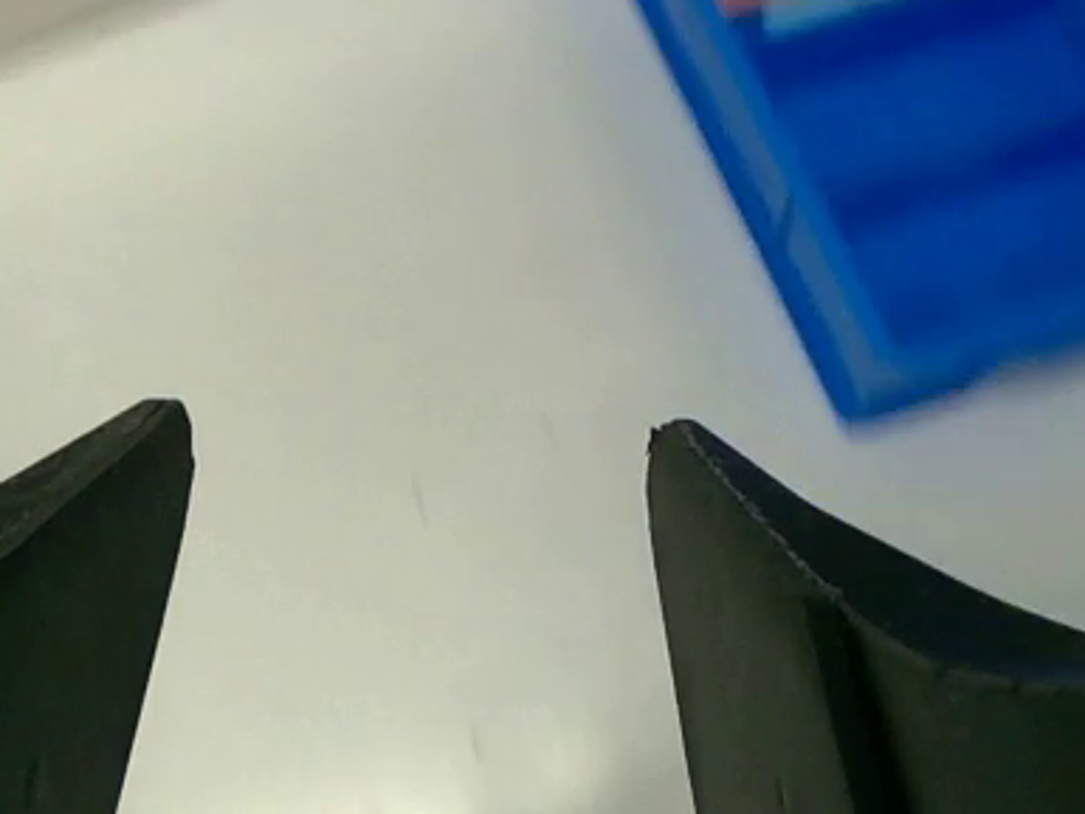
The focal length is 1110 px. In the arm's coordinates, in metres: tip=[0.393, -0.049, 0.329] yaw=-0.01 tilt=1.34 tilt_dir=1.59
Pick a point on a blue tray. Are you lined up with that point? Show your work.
Blue tray: pixel (1030, 156)
Where the gripper would land, going straight down: (527, 710)
Offset right in the picture ≈ 0.229 m
Offset up in the picture ≈ 0.229 m
Picture right, in the arm's axes = (cos(yaw), sin(yaw)) = (cos(-0.01), sin(-0.01)) = (1.000, -0.010)
Picture up, in the arm's axes = (-sin(yaw), cos(yaw)) = (0.010, 1.000)
Move = offset right · picture right + offset up · picture up = 0.229 · (1.000, -0.010) + 0.229 · (0.010, 1.000) = (0.231, 0.227) m
New position = tip + move = (0.393, -0.049) + (0.231, 0.227) = (0.624, 0.178) m
Distance to move = √(0.231² + 0.227²) = 0.324 m
Lined up (within 0.02 m)? 0.324 ≥ 0.02, so no
